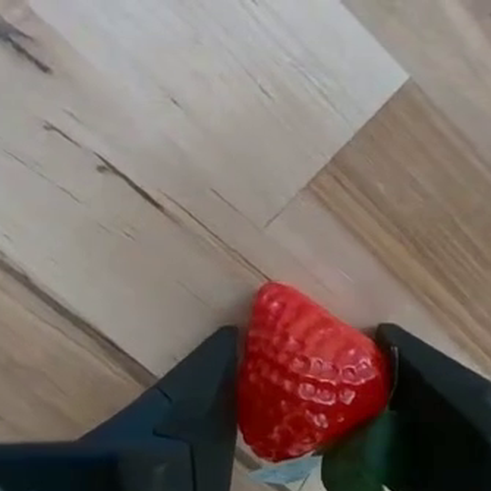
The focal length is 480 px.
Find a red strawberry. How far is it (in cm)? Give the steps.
Location: (314, 367)
Opposite edges: (242, 365), (387, 394)
Size in pixels = sqrt((387 - 242)**2 + (394 - 365)**2) = 148 px
Real size ~ 2.8 cm
Distance from the camera = focal length * real size / size in pixels = 480 * 2.8 / 148 = 9.1 cm
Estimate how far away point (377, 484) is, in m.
0.084
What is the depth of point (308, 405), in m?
0.085
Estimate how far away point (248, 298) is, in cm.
10.9
